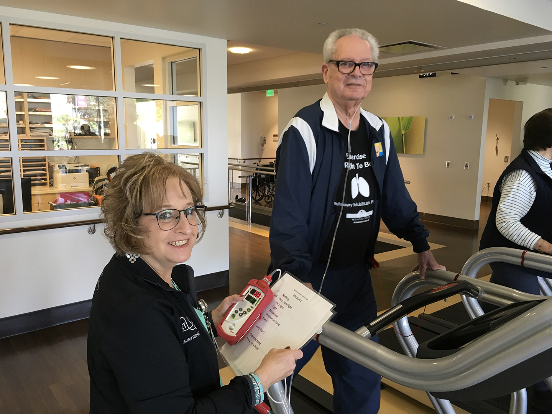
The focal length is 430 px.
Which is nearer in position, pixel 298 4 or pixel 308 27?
pixel 298 4

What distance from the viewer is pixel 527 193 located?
2.30 meters

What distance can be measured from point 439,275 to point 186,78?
11.1 ft

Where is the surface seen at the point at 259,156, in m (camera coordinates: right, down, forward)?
(-0.53, -1.61, 13.84)

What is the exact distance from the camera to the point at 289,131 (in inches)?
61.8

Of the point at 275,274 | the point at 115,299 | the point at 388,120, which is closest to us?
the point at 115,299

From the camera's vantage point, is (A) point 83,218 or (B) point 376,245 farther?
(B) point 376,245

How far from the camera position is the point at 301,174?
154 cm

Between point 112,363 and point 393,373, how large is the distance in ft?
2.07

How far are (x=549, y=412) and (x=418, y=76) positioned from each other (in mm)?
7167

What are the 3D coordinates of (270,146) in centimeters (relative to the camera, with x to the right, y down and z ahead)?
(-19, -194, 1382)

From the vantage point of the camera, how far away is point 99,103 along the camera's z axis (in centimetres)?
379

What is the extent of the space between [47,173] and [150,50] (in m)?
1.46

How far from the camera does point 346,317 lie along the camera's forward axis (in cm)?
180

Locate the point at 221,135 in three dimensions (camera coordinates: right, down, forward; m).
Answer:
(-0.57, -0.75, 4.49)

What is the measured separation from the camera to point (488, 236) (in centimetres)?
249

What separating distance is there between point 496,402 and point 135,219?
2290 millimetres

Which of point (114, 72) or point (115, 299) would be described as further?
point (114, 72)

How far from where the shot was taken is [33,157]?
11.5 ft

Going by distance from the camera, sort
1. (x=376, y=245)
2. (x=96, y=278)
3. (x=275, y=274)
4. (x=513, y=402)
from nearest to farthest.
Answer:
(x=275, y=274), (x=513, y=402), (x=96, y=278), (x=376, y=245)

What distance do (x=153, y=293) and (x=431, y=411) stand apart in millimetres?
2147

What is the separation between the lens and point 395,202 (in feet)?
5.87

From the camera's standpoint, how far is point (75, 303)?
150 inches
